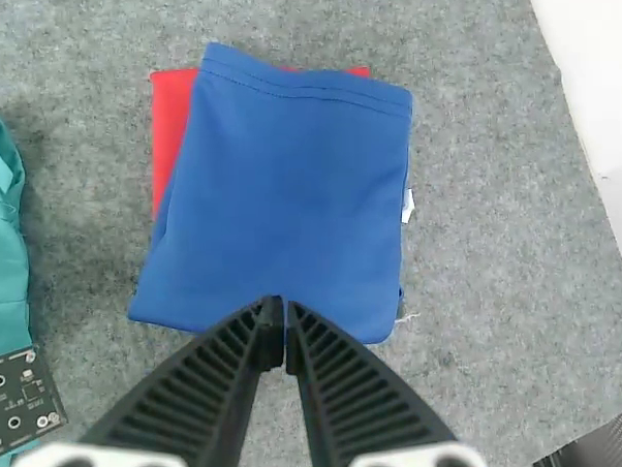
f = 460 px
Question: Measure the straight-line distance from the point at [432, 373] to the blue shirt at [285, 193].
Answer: 7.4 inches

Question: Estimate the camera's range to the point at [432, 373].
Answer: 13.9 inches

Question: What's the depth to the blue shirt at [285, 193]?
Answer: 10.7 inches

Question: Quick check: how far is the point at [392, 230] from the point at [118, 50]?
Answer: 8.7 inches

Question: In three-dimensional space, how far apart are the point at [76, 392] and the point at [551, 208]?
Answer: 15.3 inches

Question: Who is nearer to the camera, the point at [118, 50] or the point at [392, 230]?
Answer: The point at [392, 230]

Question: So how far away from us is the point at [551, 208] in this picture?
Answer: 15.9 inches

